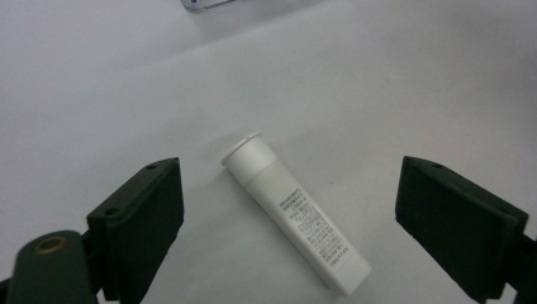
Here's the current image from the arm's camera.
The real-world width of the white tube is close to 2.0 centimetres.
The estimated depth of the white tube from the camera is 13.0 centimetres.
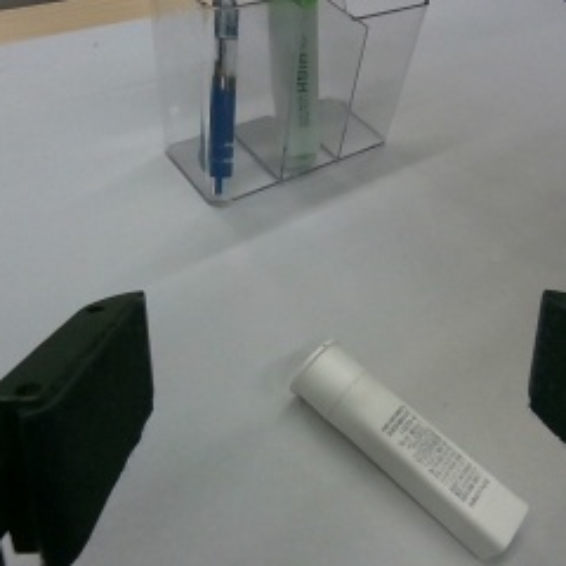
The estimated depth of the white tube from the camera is 17.3 centimetres.
